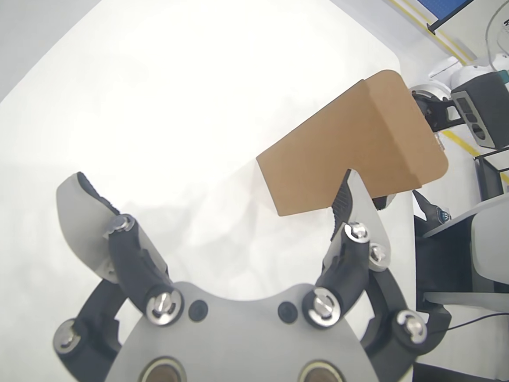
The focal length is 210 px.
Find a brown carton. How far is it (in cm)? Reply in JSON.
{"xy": [373, 131], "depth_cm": 14.8}
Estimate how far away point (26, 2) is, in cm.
81.2
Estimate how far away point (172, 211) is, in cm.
21.7
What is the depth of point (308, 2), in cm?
45.5
